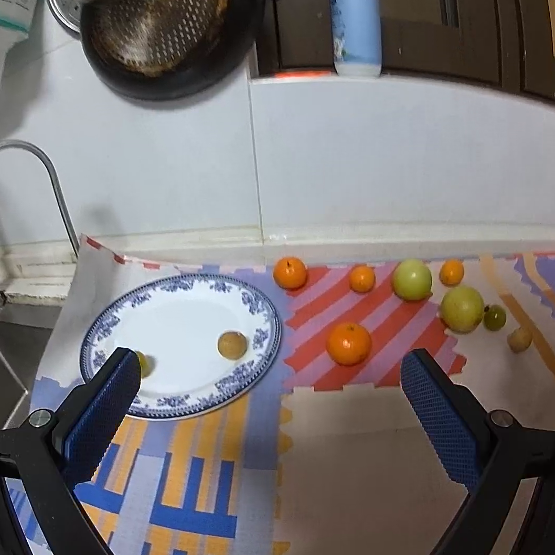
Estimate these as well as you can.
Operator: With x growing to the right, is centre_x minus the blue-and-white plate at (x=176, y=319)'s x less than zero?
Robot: no
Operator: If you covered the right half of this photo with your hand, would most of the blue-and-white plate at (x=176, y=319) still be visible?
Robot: yes
